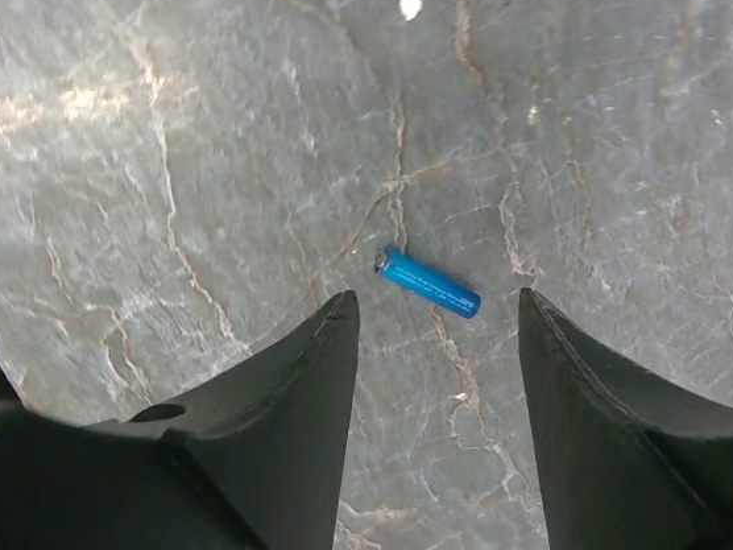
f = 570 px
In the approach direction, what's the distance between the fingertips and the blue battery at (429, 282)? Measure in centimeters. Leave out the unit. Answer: 3.4
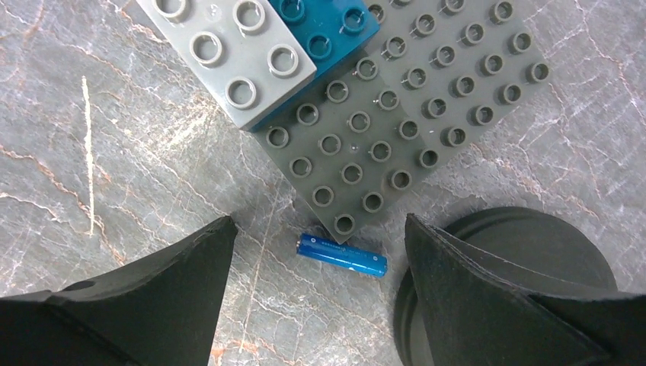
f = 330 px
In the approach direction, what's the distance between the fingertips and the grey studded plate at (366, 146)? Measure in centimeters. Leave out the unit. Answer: 2.5
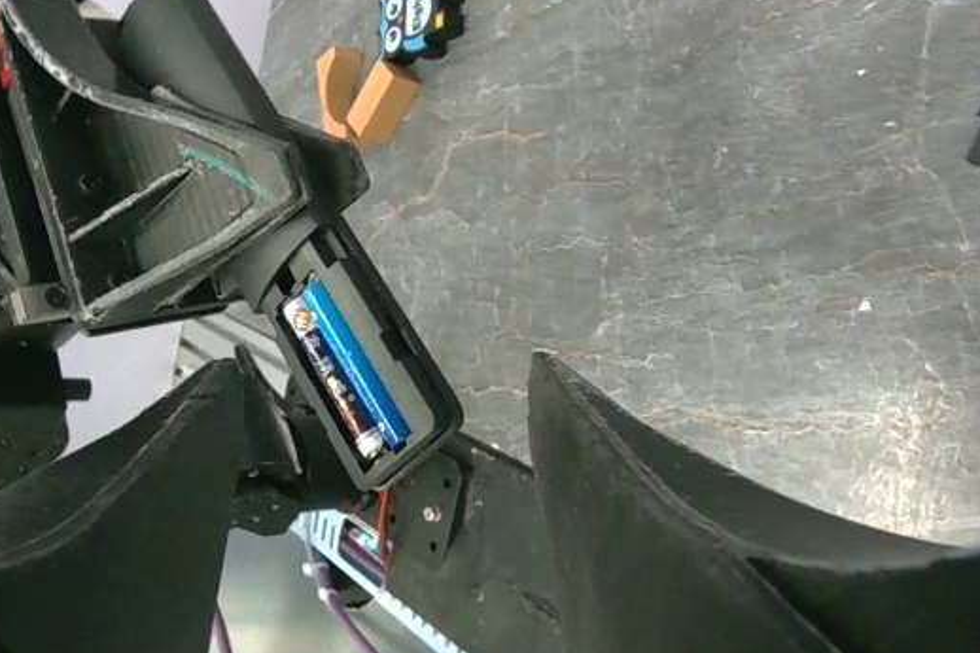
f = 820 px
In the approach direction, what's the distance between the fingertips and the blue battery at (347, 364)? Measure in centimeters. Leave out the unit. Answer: 2.5
